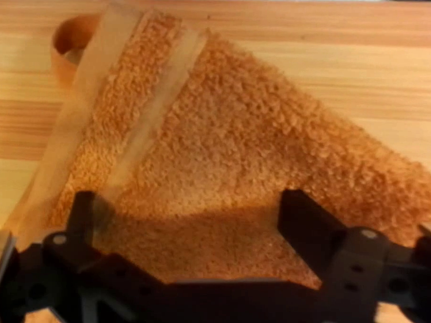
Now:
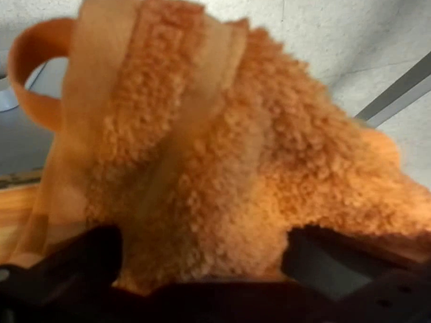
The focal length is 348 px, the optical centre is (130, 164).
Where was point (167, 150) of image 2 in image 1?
moved
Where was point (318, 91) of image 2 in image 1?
moved
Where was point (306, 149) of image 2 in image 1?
moved
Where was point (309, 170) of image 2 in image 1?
moved
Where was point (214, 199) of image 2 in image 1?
moved
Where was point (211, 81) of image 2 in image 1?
moved
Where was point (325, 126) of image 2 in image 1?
moved
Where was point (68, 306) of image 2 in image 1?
on the gripper
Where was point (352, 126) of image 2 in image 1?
moved
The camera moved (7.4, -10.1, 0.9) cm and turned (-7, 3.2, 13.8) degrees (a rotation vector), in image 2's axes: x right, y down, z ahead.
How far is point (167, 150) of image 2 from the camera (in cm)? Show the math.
Match in image 1: it moved, so can't triangulate
Depth: about 10.8 cm
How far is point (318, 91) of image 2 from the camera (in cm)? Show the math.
Match in image 1: it moved, so can't triangulate
Depth: about 10.3 cm
